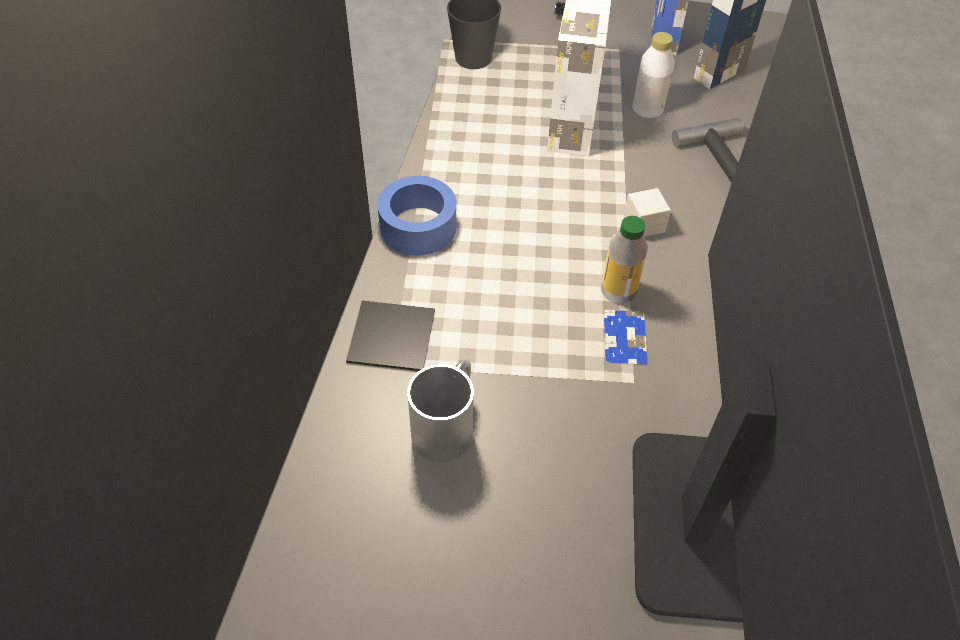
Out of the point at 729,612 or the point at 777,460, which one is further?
the point at 729,612

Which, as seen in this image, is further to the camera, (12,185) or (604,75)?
(604,75)

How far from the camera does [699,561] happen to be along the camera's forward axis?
0.971 meters

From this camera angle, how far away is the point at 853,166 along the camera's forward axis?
0.647 meters

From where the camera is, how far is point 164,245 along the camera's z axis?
124.3 centimetres

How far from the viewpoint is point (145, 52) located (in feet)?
3.629

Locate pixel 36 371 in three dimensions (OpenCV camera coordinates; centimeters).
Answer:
(-50.0, 5.8, 100.0)

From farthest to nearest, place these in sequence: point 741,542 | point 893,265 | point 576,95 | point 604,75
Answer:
point 893,265, point 604,75, point 576,95, point 741,542

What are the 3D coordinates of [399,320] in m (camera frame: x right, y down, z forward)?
(-0.106, 0.001, 1.172)

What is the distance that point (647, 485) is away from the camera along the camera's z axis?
102.6cm

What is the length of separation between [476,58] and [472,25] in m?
0.071

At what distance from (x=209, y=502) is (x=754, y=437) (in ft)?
3.559

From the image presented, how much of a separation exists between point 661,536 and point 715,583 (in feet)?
0.244

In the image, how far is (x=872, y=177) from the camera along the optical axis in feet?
8.947

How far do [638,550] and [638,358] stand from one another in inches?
10.49

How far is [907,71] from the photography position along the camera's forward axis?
3053 millimetres

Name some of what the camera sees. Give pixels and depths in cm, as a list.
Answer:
- card (625, 337): 116.6 cm
- tile (391, 335): 115.7 cm

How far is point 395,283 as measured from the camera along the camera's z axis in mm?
1217
